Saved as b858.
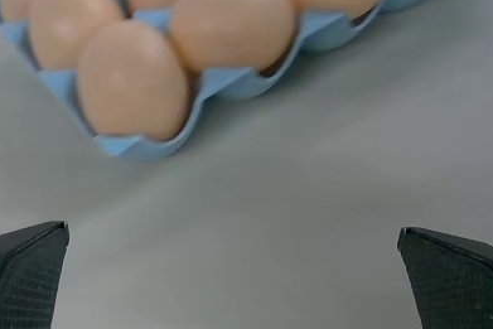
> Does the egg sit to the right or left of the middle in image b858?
Left.
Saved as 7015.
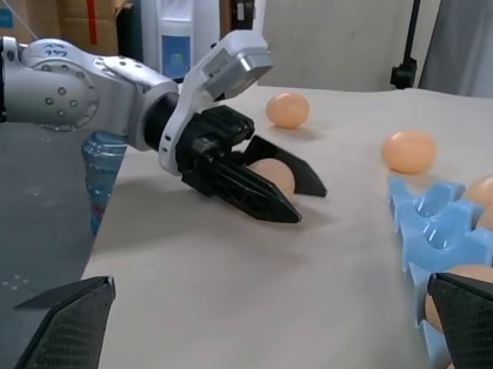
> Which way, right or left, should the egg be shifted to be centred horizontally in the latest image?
Left.
